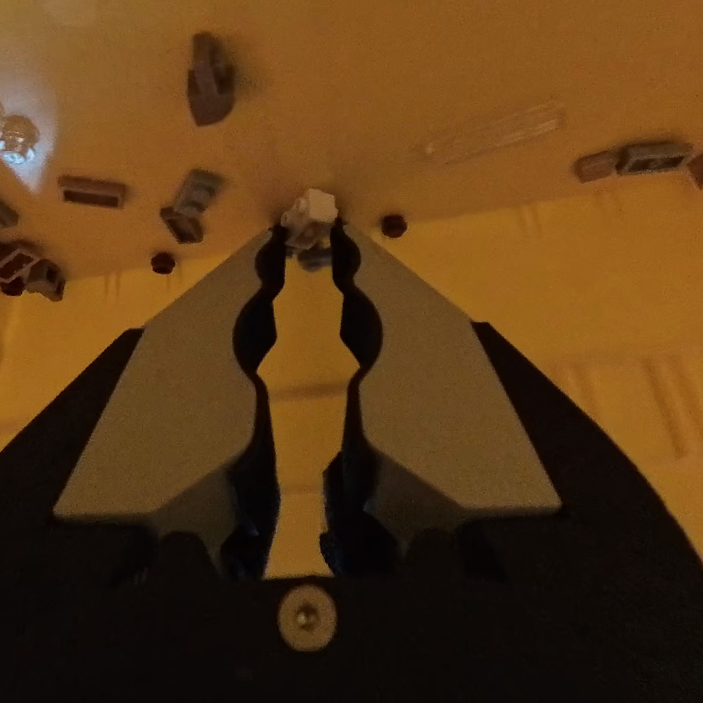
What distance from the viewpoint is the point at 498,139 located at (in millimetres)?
121

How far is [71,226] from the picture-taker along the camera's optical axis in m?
0.14

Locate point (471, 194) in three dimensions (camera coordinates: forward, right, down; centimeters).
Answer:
(14.4, 3.6, -4.8)

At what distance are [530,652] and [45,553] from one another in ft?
0.18

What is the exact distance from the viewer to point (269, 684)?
51 mm

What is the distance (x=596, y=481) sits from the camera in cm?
7.4

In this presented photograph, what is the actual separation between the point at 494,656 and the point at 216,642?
0.03 meters

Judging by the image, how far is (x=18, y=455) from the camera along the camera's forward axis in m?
0.07

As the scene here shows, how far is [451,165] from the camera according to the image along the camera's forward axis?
129 mm

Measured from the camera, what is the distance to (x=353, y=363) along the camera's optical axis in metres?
0.15

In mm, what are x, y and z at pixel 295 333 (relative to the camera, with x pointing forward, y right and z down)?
(157, -18, -8)

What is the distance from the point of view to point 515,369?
8.9cm

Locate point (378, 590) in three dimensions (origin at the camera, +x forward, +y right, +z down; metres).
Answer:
(0.057, 0.003, 0.024)

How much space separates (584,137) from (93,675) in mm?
140

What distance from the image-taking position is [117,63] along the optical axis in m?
0.09
